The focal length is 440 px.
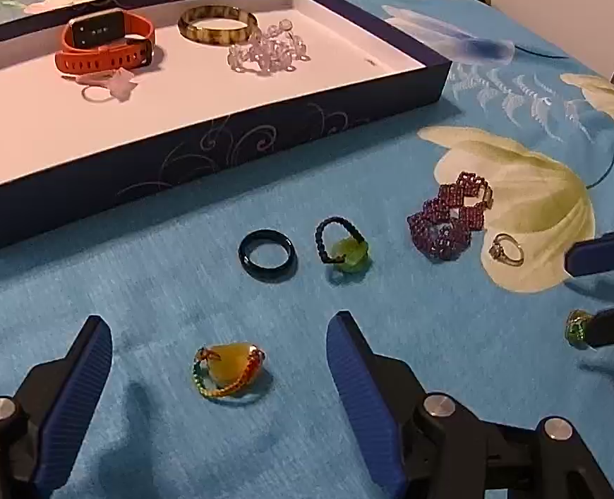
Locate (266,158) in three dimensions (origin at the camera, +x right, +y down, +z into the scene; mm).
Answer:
(-20, -45, 211)

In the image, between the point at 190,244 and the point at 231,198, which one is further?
the point at 231,198

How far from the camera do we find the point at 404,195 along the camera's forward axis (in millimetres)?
212

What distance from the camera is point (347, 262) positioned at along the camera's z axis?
172 mm

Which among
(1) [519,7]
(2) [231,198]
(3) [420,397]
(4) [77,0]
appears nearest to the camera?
(3) [420,397]

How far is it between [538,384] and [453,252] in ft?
0.236

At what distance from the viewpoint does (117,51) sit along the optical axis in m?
0.226

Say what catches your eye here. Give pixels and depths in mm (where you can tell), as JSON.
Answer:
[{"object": "dark ring", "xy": [267, 254]}, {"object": "orange watch", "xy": [108, 42]}, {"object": "dark blue tray", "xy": [200, 152], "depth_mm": 181}, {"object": "amber bangle", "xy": [217, 25]}, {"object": "clear bead bracelet", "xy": [270, 53]}, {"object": "yellow stone ring", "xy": [229, 370]}]

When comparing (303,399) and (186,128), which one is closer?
(303,399)

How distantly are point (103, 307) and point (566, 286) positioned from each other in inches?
8.36

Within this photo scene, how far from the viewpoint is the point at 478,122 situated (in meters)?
0.277

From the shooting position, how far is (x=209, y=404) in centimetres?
13.0

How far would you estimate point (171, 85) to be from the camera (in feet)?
0.781

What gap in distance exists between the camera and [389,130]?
24.7cm

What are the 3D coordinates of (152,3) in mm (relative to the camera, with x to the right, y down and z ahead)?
(-112, -189, 280)

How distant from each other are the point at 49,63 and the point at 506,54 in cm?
41.3

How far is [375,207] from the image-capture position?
203 millimetres

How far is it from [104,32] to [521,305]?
30.6 cm
